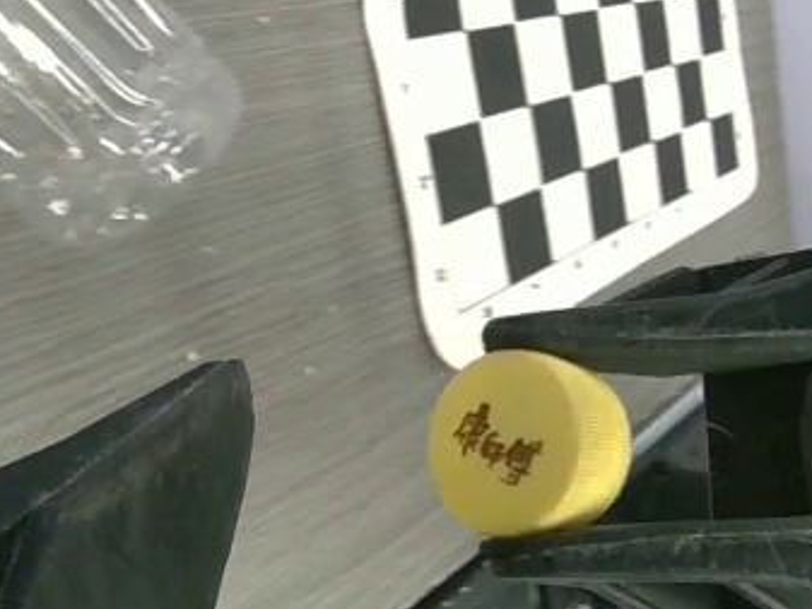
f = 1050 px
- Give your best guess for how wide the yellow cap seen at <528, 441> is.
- approximately 0.031 m
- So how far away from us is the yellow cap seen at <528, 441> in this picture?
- approximately 0.154 m
